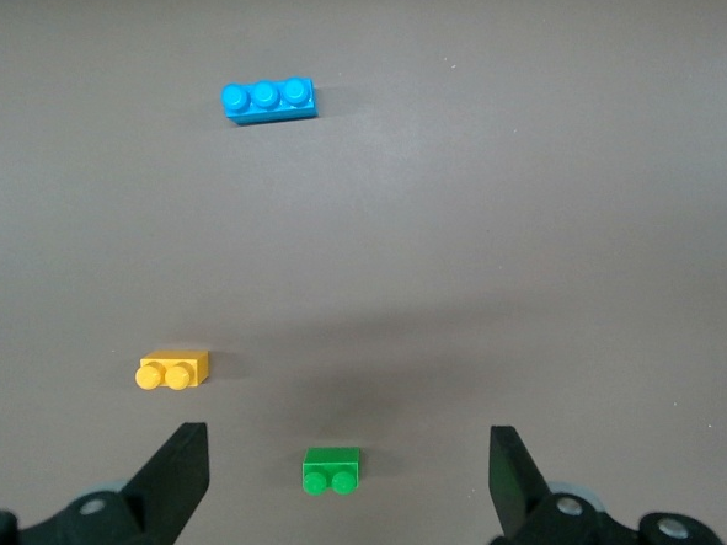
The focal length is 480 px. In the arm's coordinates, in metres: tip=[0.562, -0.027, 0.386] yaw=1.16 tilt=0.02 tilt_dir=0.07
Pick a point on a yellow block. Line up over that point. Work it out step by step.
Yellow block: pixel (174, 370)
Where the gripper would land: (370, 273)
Gap right in the picture ≈ -0.211 m
Gap up in the picture ≈ -0.093 m
Picture right, in the arm's axes = (cos(yaw), sin(yaw)) = (cos(1.16), sin(1.16)) = (0.399, 0.917)
Picture up, in the arm's axes = (-sin(yaw), cos(yaw)) = (-0.917, 0.399)
Move = gap right × picture right + gap up × picture up = -0.211 × (0.399, 0.917) + (-0.093) × (-0.917, 0.399) = (0.001, -0.231) m
New position = tip + move = (0.562, -0.027) + (0.001, -0.231) = (0.563, -0.258) m
Length of the move = √(0.001² + (-0.231)²) = 0.231 m
Lined up to begin with (within 0.02 m)? 0.231 ≥ 0.02, so no
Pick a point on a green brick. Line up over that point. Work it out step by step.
Green brick: pixel (331, 471)
Where the gripper would land: (370, 273)
Gap right in the picture ≈ -0.048 m
Gap up in the picture ≈ -0.216 m
Picture right, in the arm's axes = (cos(yaw), sin(yaw)) = (cos(1.16), sin(1.16)) = (0.399, 0.917)
Picture up, in the arm's axes = (-sin(yaw), cos(yaw)) = (-0.917, 0.399)
Move = gap right × picture right + gap up × picture up = -0.048 × (0.399, 0.917) + (-0.216) × (-0.917, 0.399) = (0.179, -0.130) m
New position = tip + move = (0.562, -0.027) + (0.179, -0.130) = (0.741, -0.157) m
Length of the move = √(0.179² + (-0.130)²) = 0.221 m
Lined up to begin with (within 0.02 m)? 0.221 ≥ 0.02, so no
